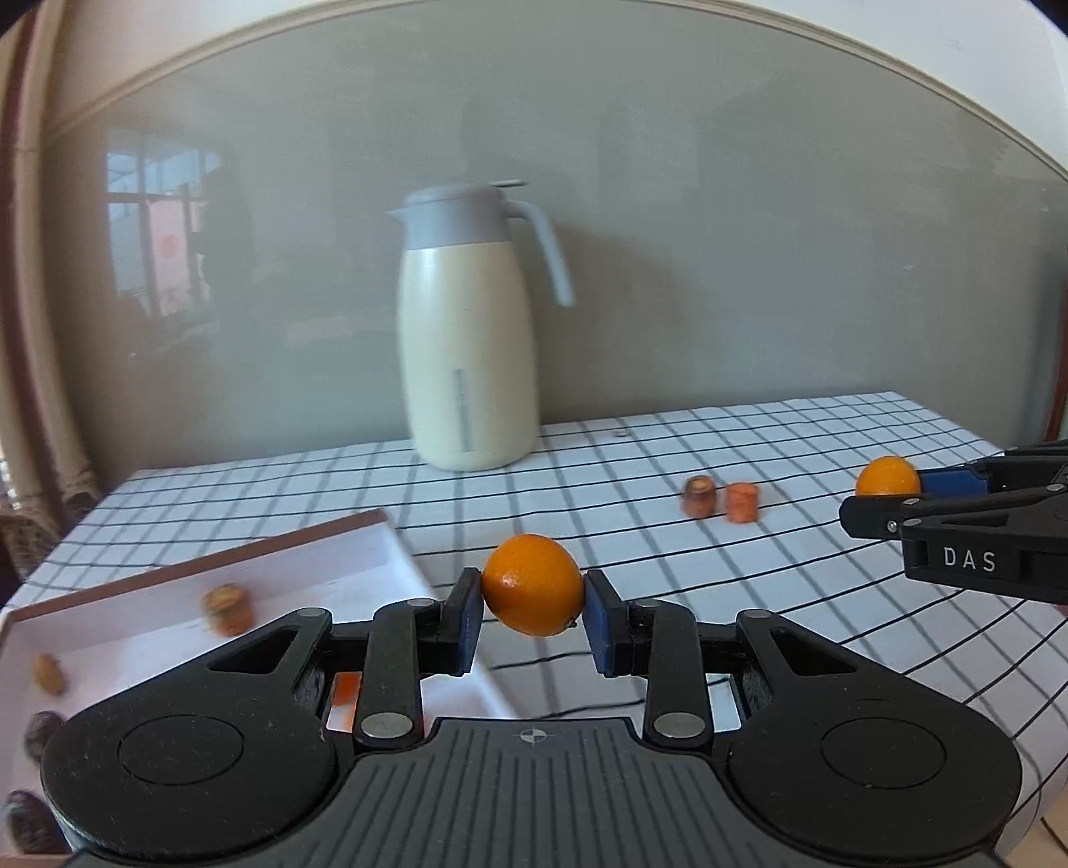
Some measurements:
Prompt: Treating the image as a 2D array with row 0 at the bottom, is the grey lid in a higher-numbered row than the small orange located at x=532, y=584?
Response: yes

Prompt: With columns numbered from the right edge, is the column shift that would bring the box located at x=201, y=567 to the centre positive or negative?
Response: negative

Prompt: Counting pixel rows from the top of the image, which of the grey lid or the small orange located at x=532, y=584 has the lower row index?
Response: the grey lid

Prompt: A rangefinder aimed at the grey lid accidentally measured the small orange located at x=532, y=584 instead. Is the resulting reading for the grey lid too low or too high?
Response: too low

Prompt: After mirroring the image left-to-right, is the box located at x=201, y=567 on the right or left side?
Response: right

